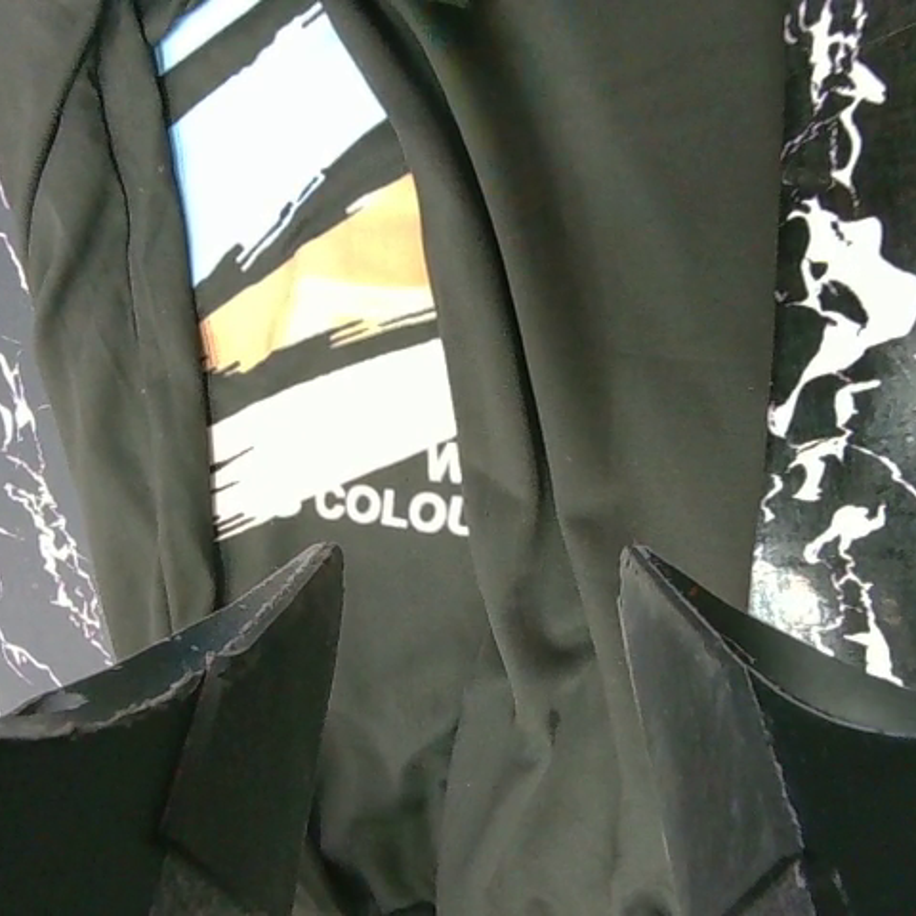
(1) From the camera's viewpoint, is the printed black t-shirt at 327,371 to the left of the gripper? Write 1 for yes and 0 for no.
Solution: 1
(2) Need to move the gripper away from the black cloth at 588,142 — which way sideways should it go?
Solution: left
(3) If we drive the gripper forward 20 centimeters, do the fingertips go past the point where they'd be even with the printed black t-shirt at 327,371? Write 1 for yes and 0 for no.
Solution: 1
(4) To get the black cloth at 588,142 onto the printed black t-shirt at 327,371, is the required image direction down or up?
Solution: down
